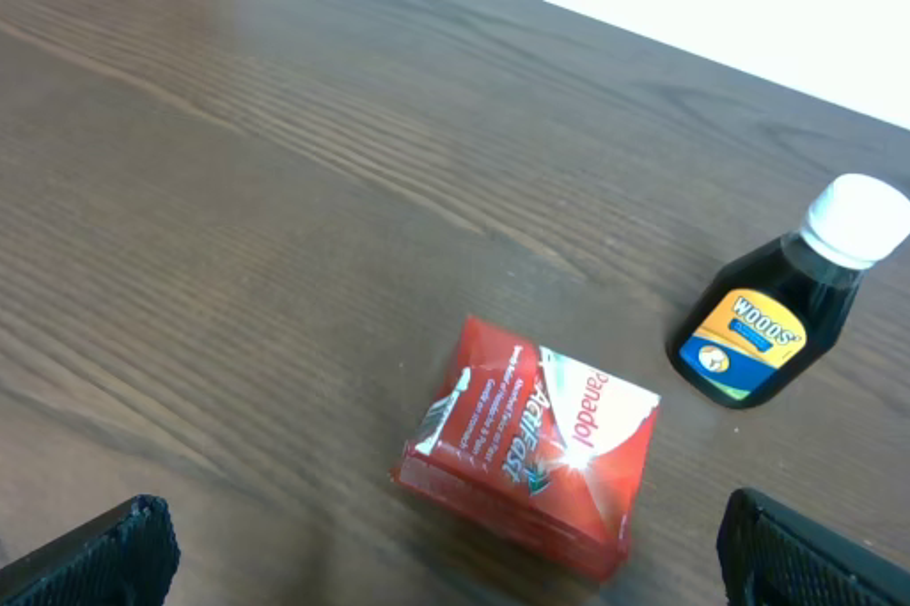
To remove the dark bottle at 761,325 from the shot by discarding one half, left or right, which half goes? right
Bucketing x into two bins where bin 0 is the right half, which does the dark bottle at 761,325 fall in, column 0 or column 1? column 0
